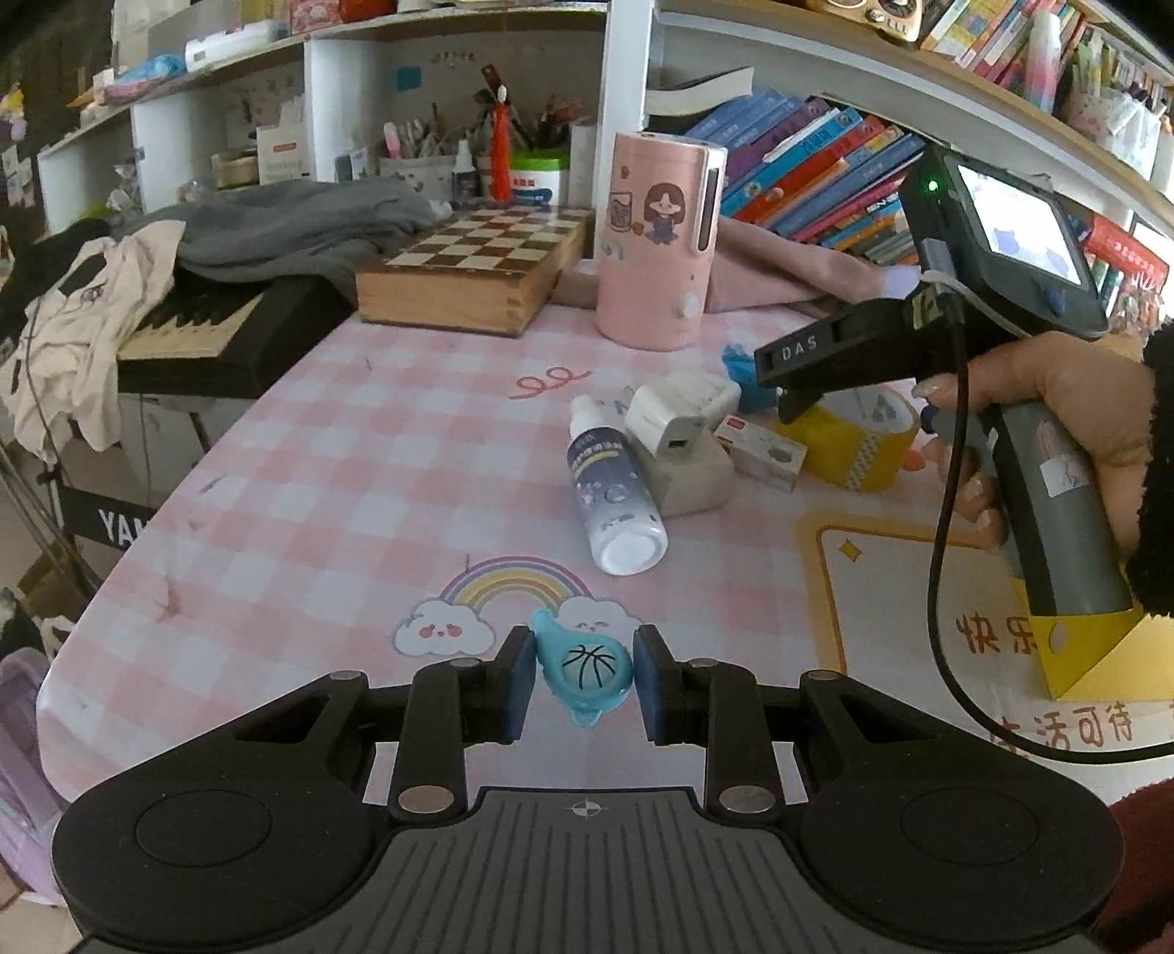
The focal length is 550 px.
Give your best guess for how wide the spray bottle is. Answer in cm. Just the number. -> 3
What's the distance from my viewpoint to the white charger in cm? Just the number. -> 26
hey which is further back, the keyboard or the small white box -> keyboard
